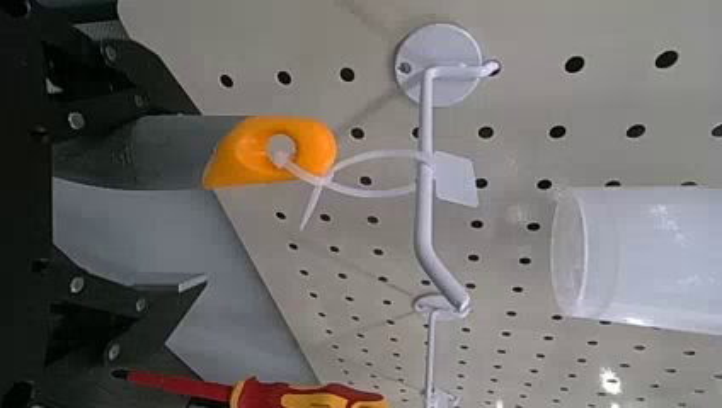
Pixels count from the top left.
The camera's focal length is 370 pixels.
Seen from the camera, point 302,189 lies at a depth of 8.2 in.
Seen from the camera, point 591,281 lies at a depth of 2.8 in.
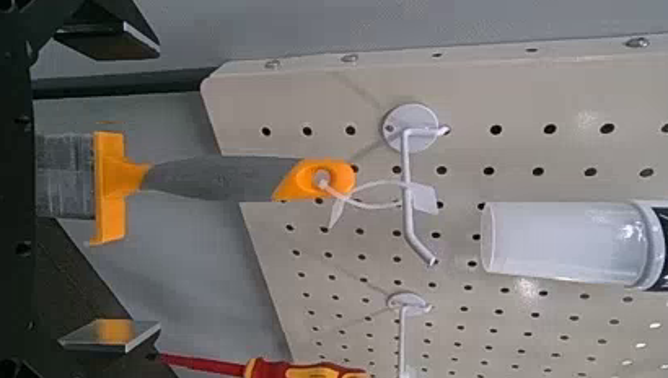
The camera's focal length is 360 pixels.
Seen from the camera, point 613,189 lies at a depth of 8.5 in.
Seen from the camera, point 199,35 lies at a depth of 9.2 in.
